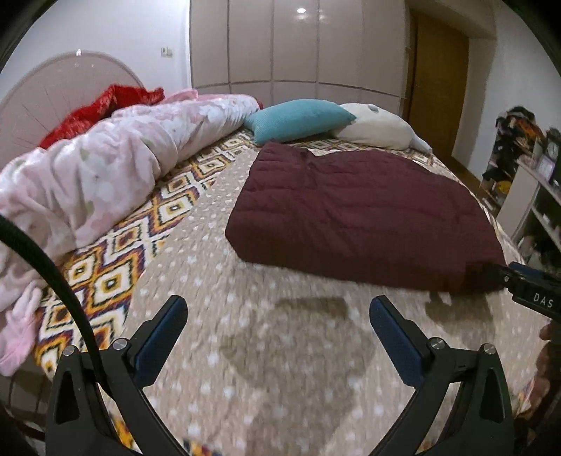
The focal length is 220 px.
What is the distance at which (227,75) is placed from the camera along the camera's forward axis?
1.659 meters

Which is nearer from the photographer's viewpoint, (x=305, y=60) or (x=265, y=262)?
(x=265, y=262)

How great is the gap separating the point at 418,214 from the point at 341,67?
1942mm

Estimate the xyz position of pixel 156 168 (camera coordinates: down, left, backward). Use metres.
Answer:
(-0.174, 0.324, -0.487)

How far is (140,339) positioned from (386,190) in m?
0.359

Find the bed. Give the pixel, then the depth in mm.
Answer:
(280, 350), 229 mm

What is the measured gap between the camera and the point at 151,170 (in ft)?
1.536

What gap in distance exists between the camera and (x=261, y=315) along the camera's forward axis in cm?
26.6

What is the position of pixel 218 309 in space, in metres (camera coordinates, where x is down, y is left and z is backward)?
(0.101, 0.082, -0.270)

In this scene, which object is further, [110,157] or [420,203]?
[110,157]

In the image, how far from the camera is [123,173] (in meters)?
0.405

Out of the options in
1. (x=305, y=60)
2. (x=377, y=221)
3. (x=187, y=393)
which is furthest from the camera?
(x=305, y=60)

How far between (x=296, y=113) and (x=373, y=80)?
4.883ft

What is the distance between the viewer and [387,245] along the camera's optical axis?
0.832 feet

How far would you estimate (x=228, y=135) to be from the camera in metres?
0.930

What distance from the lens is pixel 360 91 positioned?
1610mm

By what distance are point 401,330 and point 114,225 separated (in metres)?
0.564

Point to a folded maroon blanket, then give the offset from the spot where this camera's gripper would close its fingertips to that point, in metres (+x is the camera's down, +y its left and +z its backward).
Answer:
[351,214], offset (-0.062, -0.097, -0.149)

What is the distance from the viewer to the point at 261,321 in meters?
0.260
